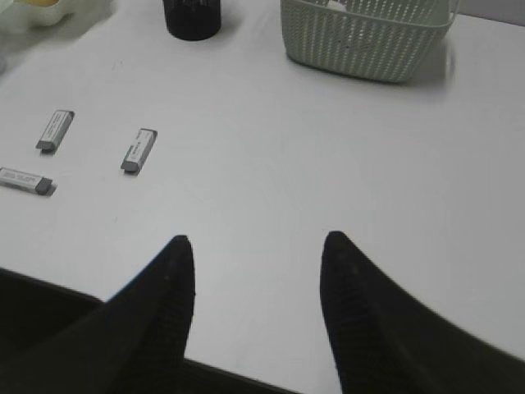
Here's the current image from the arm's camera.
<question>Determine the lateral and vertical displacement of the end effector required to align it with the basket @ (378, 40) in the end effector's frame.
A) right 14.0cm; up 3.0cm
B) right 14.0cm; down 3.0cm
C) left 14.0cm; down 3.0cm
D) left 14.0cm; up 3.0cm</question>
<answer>A) right 14.0cm; up 3.0cm</answer>
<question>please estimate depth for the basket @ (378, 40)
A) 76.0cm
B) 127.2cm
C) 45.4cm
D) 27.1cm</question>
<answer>C) 45.4cm</answer>
